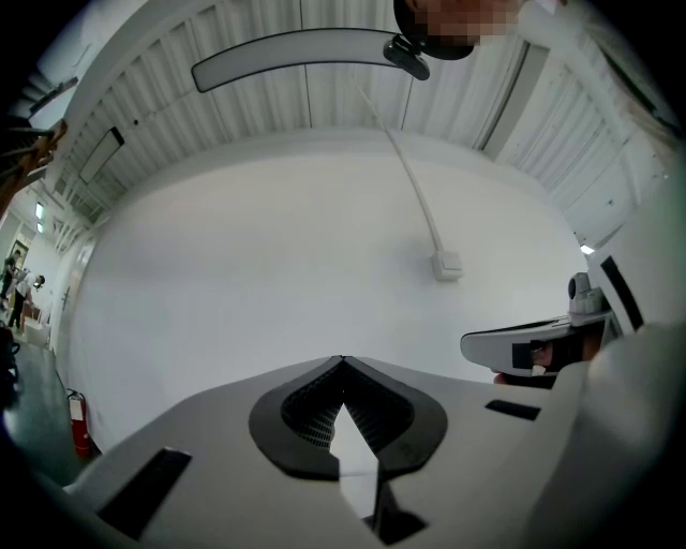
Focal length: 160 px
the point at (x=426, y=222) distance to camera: 56.3 centimetres.
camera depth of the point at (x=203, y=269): 48.3 centimetres.
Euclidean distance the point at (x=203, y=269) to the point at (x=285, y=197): 42.7 centimetres.
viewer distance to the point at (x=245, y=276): 47.2 centimetres.
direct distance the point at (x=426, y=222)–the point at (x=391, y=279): 29.0 centimetres.
